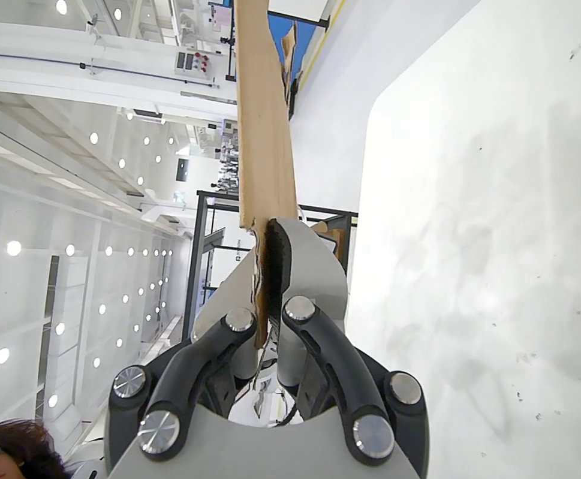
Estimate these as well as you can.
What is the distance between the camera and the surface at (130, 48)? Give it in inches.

103.9 in

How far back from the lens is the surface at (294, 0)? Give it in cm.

292.4 cm

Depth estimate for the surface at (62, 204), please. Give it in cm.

396.6 cm

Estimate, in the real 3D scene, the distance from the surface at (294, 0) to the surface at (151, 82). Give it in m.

1.753 m

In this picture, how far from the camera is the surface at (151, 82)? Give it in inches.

108.5 in

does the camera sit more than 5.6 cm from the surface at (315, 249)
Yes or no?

yes

